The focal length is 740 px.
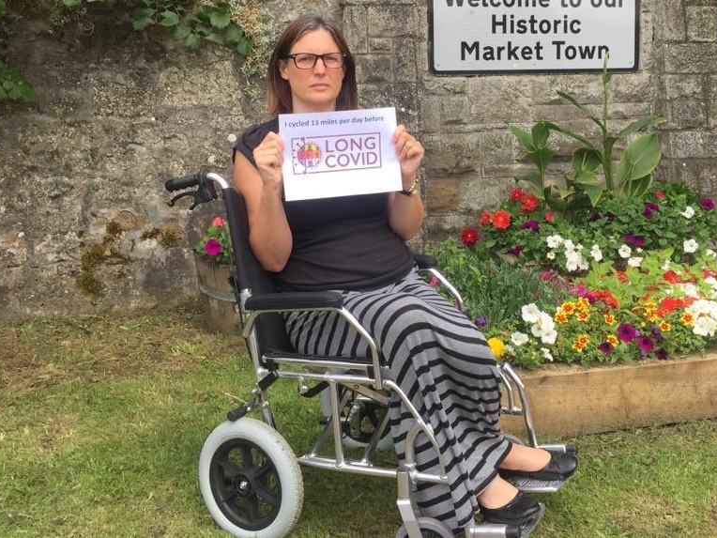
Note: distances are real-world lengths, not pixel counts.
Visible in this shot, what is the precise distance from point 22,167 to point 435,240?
2436 mm

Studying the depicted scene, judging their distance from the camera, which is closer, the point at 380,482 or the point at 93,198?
the point at 380,482

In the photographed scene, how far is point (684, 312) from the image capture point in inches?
113

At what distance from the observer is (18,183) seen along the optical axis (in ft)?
13.3

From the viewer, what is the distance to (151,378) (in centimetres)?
339

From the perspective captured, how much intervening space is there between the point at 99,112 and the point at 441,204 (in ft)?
6.83

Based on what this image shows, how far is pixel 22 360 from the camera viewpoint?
3616mm

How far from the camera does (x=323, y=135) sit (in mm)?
2077

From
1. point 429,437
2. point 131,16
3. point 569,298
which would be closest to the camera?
point 429,437

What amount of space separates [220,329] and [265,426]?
1.91 meters

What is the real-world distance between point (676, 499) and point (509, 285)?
1.17 meters

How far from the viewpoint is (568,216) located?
419 centimetres

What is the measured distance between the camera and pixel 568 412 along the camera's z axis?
2714mm

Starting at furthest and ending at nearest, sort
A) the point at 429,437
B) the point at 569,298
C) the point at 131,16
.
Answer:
the point at 131,16 > the point at 569,298 > the point at 429,437

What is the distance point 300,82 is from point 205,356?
1.85 meters

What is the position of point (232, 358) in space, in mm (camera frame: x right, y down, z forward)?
(-611, 432, 3580)

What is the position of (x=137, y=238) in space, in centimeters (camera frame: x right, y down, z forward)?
(-126, -18, 423)

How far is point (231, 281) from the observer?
220 centimetres

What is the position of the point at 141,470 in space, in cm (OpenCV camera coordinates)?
(-75, 70, 257)

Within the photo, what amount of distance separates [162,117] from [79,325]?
4.08 feet

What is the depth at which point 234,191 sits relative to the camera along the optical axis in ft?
6.99

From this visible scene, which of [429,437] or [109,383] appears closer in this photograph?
[429,437]

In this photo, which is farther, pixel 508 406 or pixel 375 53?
pixel 375 53
